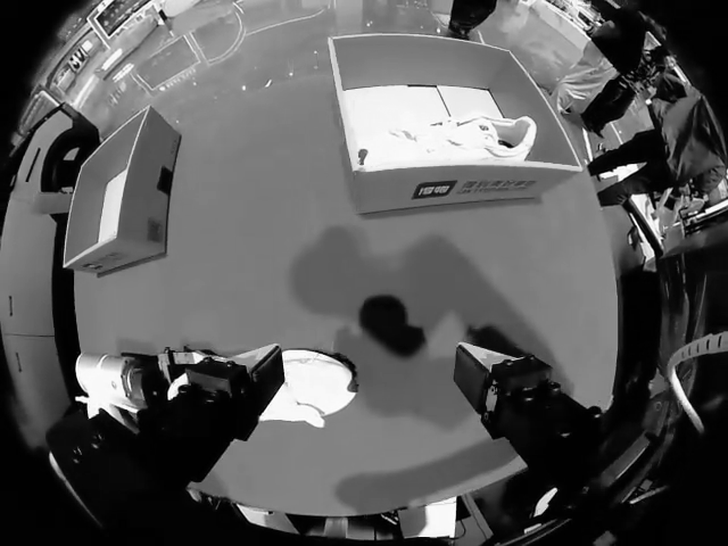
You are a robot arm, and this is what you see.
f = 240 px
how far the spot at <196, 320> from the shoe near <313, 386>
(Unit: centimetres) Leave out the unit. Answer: 25.7
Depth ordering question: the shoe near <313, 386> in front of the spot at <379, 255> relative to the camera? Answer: yes
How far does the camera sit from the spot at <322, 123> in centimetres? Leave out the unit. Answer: 40.0
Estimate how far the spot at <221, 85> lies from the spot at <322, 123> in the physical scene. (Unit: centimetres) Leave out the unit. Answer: 36.5
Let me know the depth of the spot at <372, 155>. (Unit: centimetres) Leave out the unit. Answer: 32.6
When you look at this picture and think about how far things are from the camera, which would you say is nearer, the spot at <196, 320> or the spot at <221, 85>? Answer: spot at <196, 320>
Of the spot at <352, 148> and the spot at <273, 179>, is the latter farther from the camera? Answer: yes
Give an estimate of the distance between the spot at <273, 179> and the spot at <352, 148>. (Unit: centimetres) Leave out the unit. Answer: 20.6
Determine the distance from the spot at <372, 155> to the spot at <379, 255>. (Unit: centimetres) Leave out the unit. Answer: 15.1
